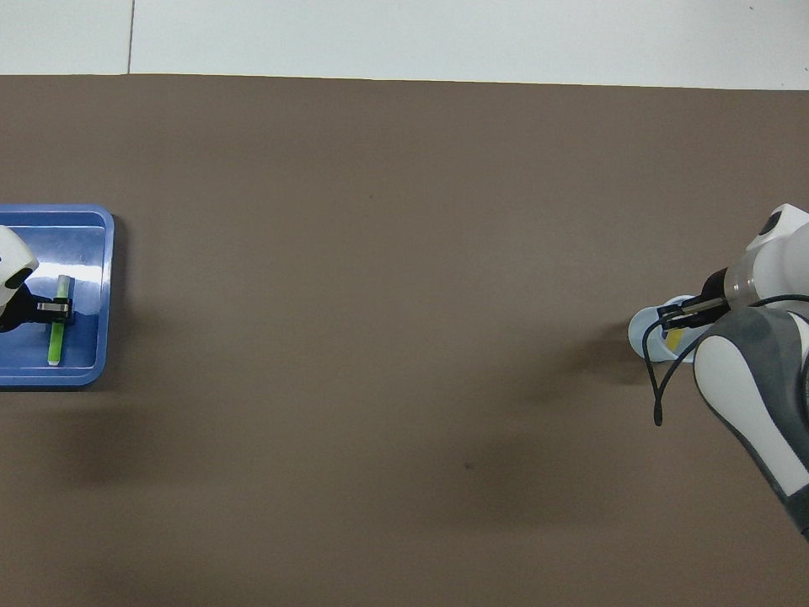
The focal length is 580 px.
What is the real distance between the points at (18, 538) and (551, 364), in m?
0.812
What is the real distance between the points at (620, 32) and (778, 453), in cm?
77.2
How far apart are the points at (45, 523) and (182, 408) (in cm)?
24.5
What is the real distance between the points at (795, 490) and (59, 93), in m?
1.065
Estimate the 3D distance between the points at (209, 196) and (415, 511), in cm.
57.0
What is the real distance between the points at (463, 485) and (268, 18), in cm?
79.9
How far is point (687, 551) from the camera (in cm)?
83.3
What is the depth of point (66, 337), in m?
0.855
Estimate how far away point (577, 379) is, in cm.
86.3
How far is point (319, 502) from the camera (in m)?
0.840
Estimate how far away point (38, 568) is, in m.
0.816
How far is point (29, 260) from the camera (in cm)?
66.8
